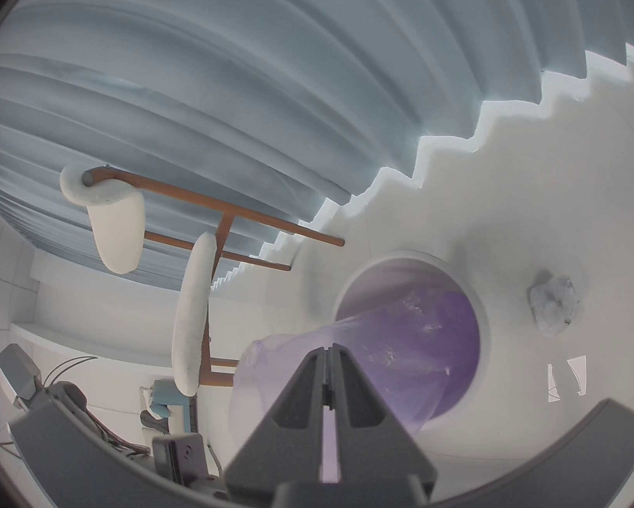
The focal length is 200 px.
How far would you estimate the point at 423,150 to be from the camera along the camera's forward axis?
0.493 m

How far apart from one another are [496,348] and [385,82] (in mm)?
592

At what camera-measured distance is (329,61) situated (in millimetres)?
273

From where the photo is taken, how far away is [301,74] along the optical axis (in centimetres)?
27.6

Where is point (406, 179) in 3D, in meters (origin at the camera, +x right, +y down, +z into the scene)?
(0.262, -0.219, 0.531)

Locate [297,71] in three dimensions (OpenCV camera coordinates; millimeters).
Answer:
(-39, -315, 272)

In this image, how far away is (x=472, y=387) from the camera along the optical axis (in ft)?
0.473

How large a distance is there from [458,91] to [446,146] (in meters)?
0.172

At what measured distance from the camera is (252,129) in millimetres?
428

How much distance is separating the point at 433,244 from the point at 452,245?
49 mm

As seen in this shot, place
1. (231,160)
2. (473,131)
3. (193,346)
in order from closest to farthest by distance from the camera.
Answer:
(193,346)
(473,131)
(231,160)

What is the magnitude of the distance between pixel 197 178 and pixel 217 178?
6.7cm

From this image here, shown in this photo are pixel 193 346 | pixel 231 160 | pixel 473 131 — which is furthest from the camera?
pixel 231 160

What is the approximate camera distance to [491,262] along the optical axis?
1.045 ft

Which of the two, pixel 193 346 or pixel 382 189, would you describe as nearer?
pixel 193 346

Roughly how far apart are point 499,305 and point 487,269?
7.6 centimetres

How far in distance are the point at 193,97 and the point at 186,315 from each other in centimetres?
45.4

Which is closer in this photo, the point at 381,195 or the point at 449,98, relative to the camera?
the point at 449,98

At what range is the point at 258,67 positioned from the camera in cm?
31.7

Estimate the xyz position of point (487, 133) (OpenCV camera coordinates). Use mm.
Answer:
(418, -297, 342)

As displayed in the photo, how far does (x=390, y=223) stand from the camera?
551mm

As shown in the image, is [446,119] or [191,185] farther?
[191,185]

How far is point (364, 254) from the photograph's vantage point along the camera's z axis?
24.05 inches
